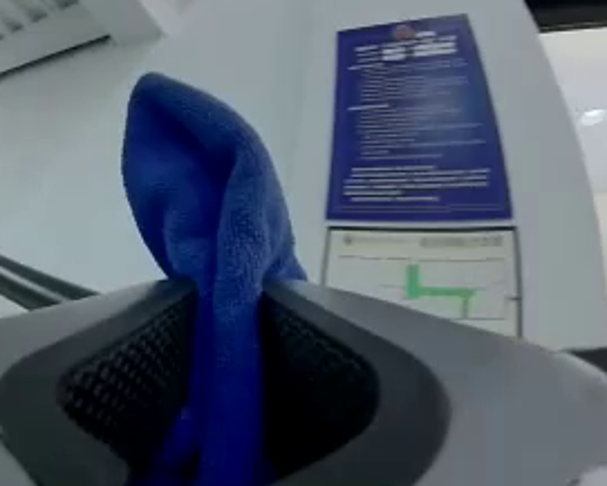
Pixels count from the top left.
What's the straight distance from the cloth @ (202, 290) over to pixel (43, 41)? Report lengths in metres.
Roughly 1.69 metres.

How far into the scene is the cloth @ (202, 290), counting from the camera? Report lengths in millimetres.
About 105 millimetres.

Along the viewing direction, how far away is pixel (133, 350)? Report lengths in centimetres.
It's 8 centimetres away.

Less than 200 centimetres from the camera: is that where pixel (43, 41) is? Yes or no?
Yes

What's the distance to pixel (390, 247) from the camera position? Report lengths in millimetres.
Around 557 millimetres.

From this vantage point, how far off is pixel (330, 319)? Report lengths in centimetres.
Roughly 9 centimetres.

